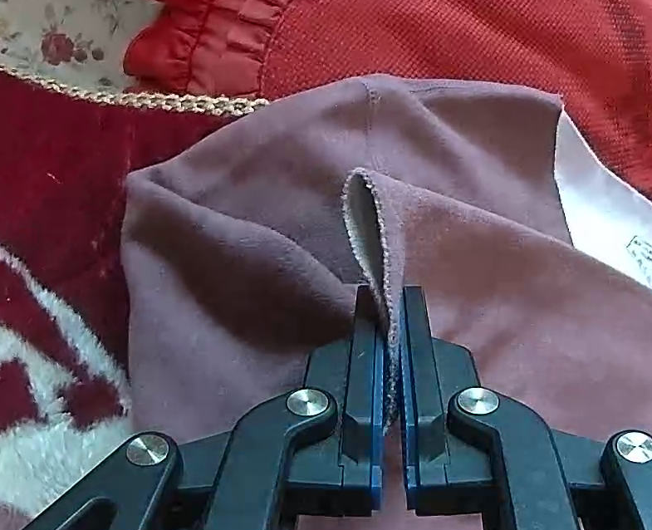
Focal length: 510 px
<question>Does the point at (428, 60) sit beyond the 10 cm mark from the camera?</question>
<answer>Yes.</answer>
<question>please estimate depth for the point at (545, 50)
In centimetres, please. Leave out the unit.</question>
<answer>19.6</answer>
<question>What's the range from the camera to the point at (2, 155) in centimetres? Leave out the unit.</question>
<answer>17.8</answer>
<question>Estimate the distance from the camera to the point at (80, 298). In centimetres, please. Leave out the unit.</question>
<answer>16.8</answer>
